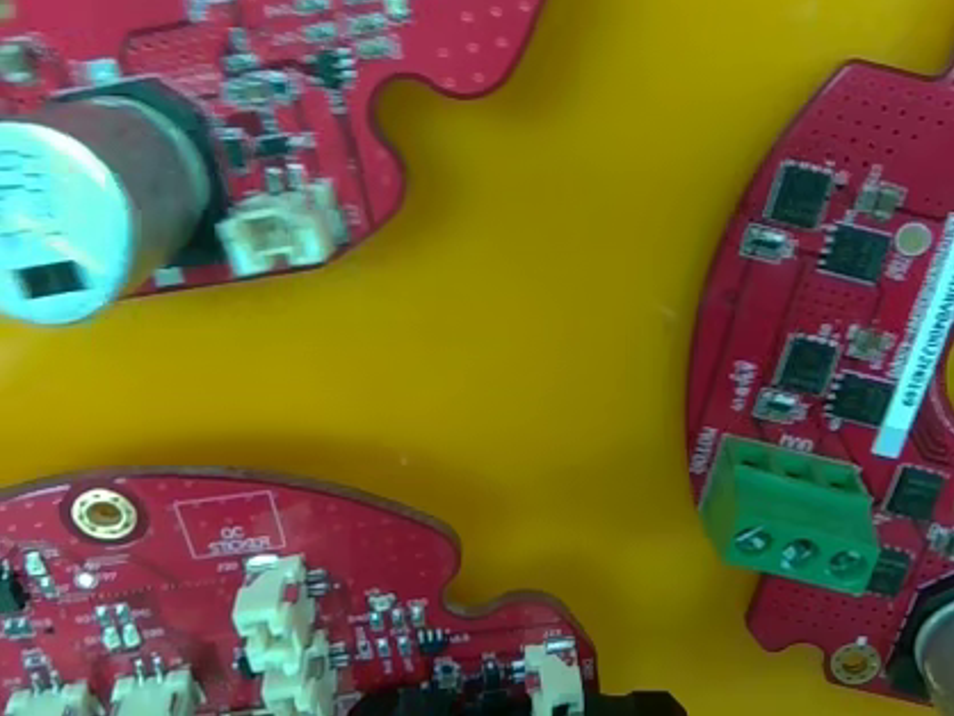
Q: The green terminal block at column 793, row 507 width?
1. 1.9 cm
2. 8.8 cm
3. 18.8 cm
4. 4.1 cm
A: 1. 1.9 cm
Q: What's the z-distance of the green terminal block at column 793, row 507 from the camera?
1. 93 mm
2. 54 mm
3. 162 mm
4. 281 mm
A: 1. 93 mm
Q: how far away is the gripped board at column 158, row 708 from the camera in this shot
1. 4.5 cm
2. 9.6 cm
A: 2. 9.6 cm
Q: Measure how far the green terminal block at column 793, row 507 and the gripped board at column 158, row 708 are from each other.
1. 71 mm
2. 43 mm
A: 1. 71 mm
